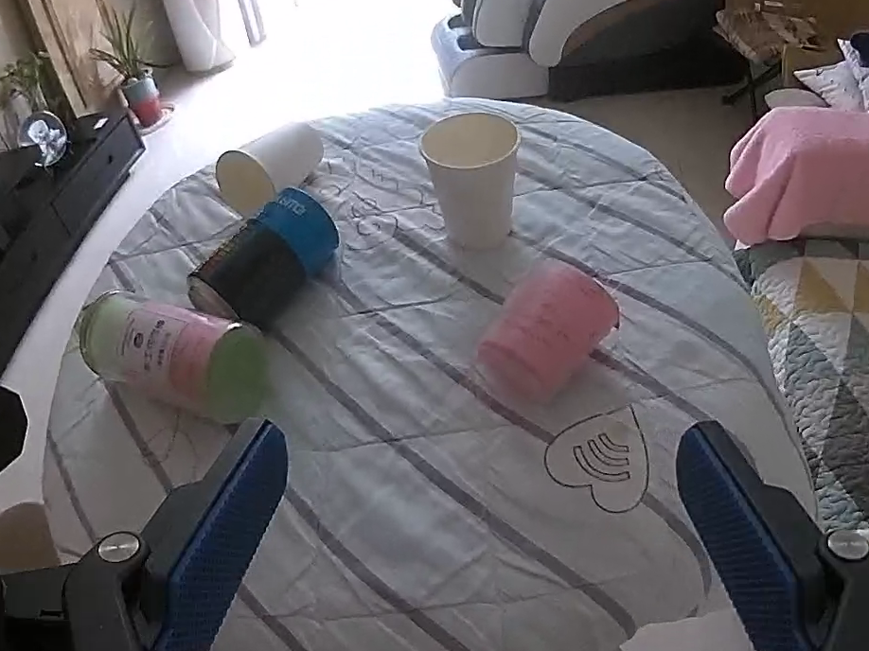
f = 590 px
Question: How long is the pink plastic cup at x=560, y=313, measured along its longest visible side? Measure in millimeters. Reply in plain English.
Answer: At its longest, the pink plastic cup at x=560, y=313 measures roughly 88 mm.

Question: Is the breadth of the pink plastic cup at x=560, y=313 smaller than 89 mm? Answer yes or no.
Answer: yes

Question: Would you say the striped cloth at x=444, y=578 or the pink plastic cup at x=560, y=313 is farther from the camera? Reply in plain English.
Answer: Between the striped cloth at x=444, y=578 and the pink plastic cup at x=560, y=313, the one lying at greater depth is the pink plastic cup.

Question: Estimate depth: the pink blanket at x=807, y=172. Measure in millimeters. Reply in plain English.
Answer: The range from the camera to the pink blanket at x=807, y=172 is 797 mm.

Question: How far is the striped cloth at x=444, y=578 to the pink plastic cup at x=560, y=313? Measure in millimeters. Reply in plain English.
Answer: Taking depth into account, the striped cloth at x=444, y=578 and the pink plastic cup at x=560, y=313 are 162 mm apart.

